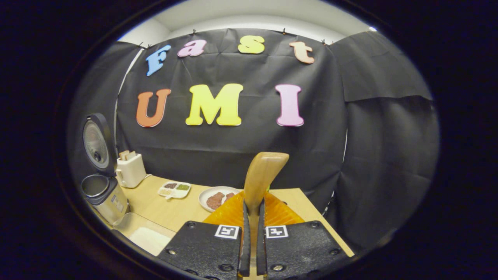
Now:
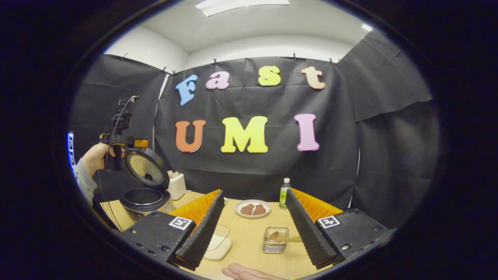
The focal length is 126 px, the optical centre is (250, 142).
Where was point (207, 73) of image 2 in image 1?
[183, 42]
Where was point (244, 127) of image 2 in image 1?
[214, 95]
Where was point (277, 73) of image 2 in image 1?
[262, 42]
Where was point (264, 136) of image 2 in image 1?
[238, 106]
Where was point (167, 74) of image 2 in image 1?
[142, 48]
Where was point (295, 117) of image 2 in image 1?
[277, 87]
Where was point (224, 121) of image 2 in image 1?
[191, 89]
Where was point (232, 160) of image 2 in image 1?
[198, 135]
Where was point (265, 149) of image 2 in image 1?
[238, 121]
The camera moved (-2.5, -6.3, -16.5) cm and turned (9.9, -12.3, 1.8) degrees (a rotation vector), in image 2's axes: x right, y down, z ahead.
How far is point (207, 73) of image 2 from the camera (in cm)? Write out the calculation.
Match in image 1: (183, 42)
Lens distortion: too large to triangulate
Depth by eye ≈ 103.9 cm
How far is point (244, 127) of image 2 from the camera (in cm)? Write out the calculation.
Match in image 1: (214, 95)
Lens distortion: too large to triangulate
Depth by eye ≈ 95.4 cm
